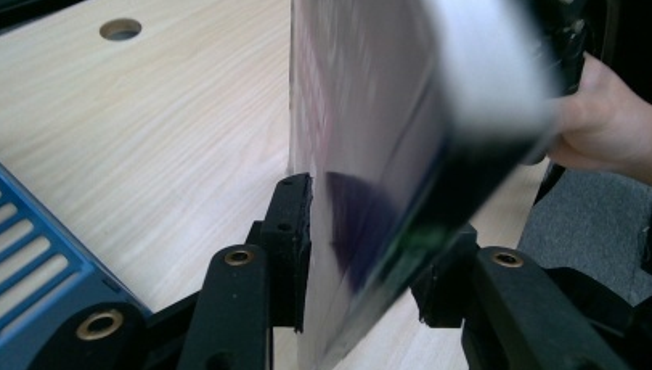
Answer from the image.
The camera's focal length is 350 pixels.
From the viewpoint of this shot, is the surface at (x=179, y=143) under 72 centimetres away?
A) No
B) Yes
B
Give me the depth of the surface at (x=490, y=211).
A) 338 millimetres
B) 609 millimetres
A
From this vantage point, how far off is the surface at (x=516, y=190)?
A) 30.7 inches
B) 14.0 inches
B
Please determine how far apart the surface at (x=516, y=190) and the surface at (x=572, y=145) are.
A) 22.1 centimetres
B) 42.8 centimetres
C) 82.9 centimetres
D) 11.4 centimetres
D
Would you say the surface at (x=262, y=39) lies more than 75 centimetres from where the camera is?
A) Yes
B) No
B
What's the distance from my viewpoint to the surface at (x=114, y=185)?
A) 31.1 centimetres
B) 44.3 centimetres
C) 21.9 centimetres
A
